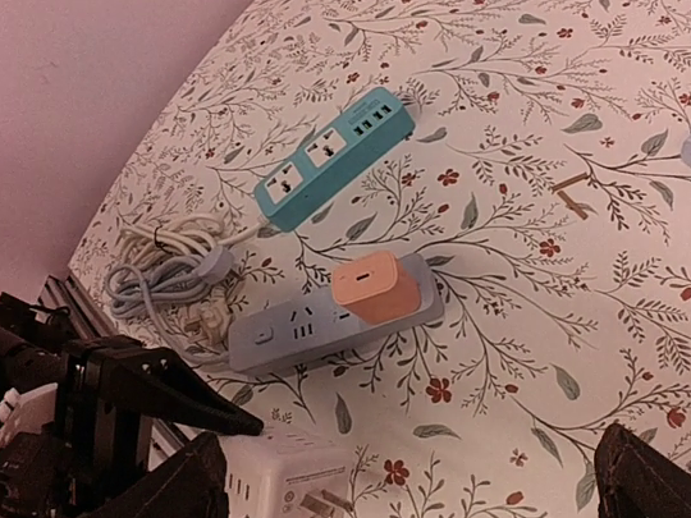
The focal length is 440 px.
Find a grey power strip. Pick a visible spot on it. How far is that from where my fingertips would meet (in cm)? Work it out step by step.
Where the fingertips would meet: at (410, 459), depth ~ 9.3 cm
Grey power strip: at (307, 328), depth ~ 30.4 cm
Ahead = object depth - fingertip depth = 30.4 - 9.3 = 21.1 cm
Right of the fingertips ~ -7.1 cm
Down from the fingertips ~ 1.4 cm
Distance = sqrt(ahead**2 + right**2 + down**2) = sqrt(21.1**2 + (-7.1)**2 + 1.4**2) = 22.3 cm
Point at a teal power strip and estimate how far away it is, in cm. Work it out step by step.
Pixel: (330, 160)
Edges: (265, 214), (401, 103)
Span in the image = sqrt((401 - 265)**2 + (214 - 103)**2) = 176 px
Real span ~ 15.5 cm
Depth = focal length * real span / span in the image = 440 * 15.5 / 176 = 38.8 cm
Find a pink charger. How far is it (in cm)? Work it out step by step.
Pixel: (373, 285)
Edges: (337, 303), (410, 276)
Span in the image = sqrt((410 - 337)**2 + (303 - 276)**2) = 78 px
Real span ~ 4.6 cm
Depth = focal length * real span / span in the image = 440 * 4.6 / 78 = 25.9 cm
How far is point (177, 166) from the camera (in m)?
0.535
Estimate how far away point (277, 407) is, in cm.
31.4
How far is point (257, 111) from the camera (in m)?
0.513
